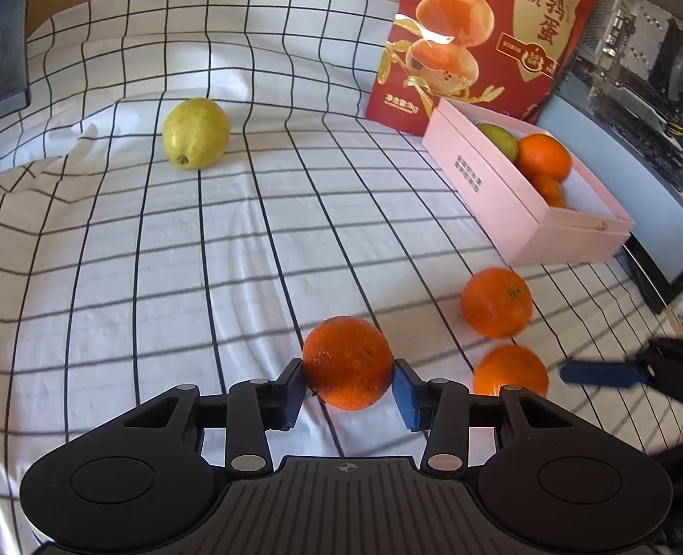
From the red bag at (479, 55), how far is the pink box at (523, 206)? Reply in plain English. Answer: The pink box at (523, 206) lies at a distance from the red bag at (479, 55) of about 20 cm.
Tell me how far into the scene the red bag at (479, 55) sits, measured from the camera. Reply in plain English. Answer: From the lens, the red bag at (479, 55) is about 30 cm away.
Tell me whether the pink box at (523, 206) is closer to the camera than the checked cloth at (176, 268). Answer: Nope
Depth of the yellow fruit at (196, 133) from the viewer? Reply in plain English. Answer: The camera is separated from the yellow fruit at (196, 133) by 23 cm.
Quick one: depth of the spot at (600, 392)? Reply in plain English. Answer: In this image, the depth of the spot at (600, 392) is roughly 20 cm.
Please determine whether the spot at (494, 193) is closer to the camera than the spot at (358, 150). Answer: Yep
